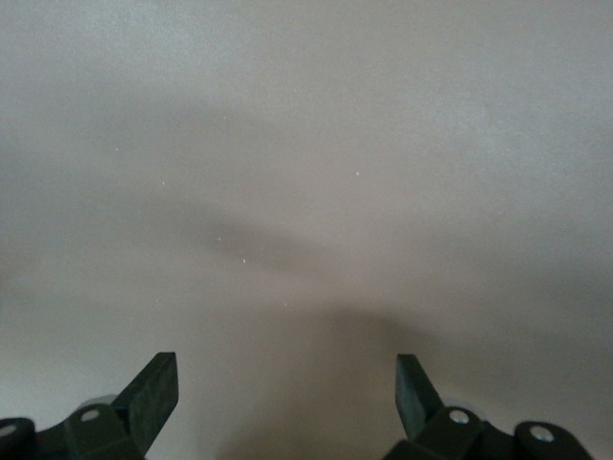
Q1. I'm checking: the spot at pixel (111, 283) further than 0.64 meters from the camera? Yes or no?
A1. No.

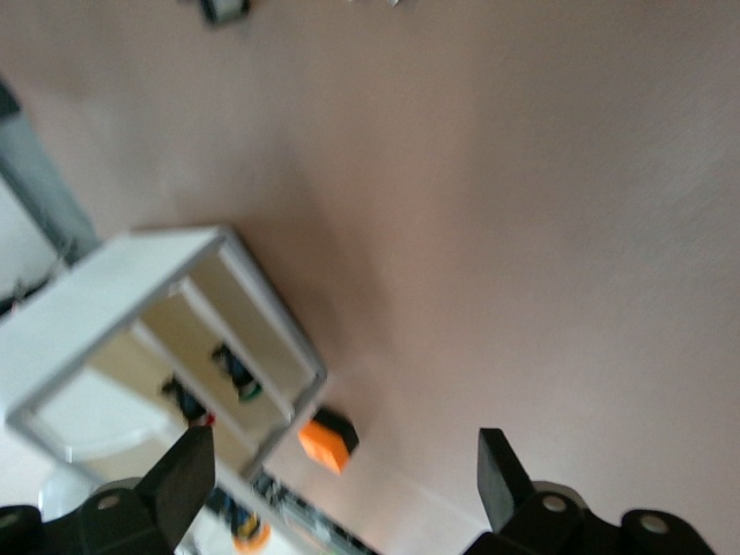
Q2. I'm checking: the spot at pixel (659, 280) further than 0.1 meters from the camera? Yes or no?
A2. Yes.

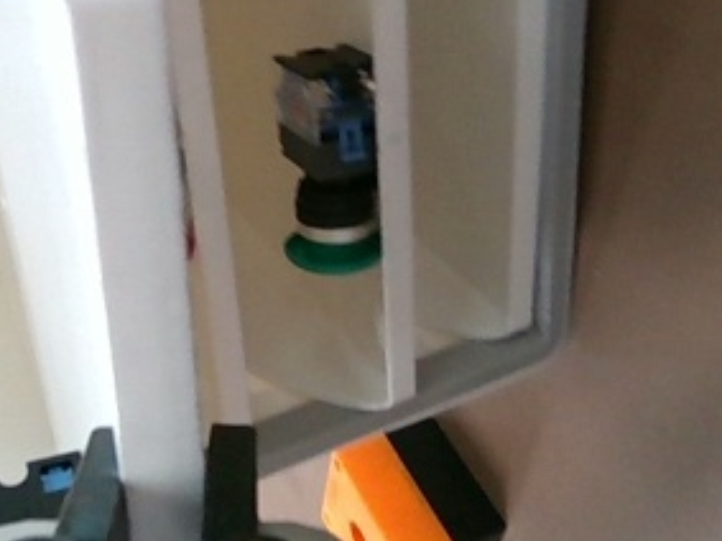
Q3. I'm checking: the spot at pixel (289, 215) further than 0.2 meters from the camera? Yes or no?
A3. Yes.

